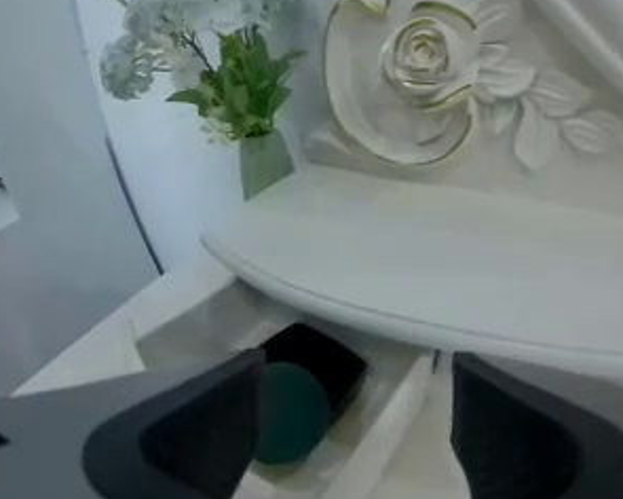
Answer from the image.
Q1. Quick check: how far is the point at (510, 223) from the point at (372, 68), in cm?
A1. Just about 14.3 centimetres.

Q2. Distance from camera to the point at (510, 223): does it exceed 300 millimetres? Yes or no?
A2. no

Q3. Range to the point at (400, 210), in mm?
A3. Somewhere near 212 millimetres.

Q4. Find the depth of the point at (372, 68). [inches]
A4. The point at (372, 68) sits about 7.8 inches away.

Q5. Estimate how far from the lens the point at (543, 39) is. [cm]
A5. I'd estimate 12.8 centimetres.

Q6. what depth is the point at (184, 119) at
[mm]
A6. 434 millimetres from the camera.

